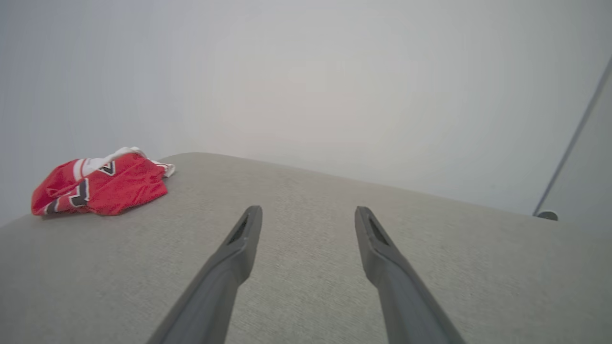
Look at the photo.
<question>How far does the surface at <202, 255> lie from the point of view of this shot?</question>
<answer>275 mm.</answer>
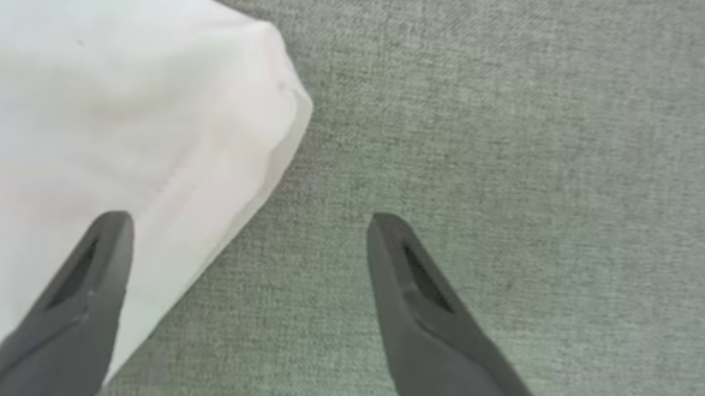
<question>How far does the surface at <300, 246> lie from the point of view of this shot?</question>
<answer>134 mm.</answer>
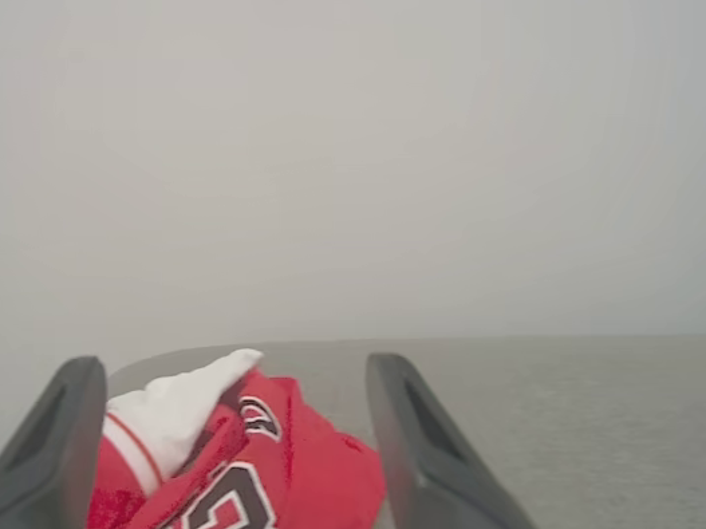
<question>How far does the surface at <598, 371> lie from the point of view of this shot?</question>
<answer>490 mm.</answer>
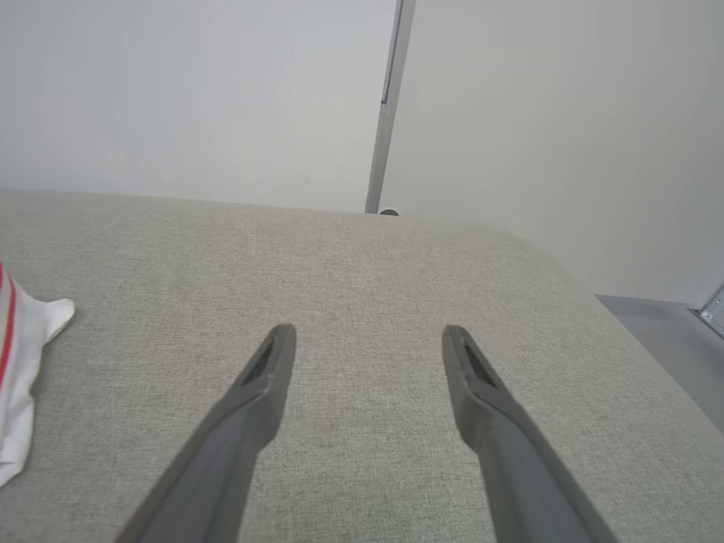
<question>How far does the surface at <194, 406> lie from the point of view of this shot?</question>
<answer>190 mm.</answer>
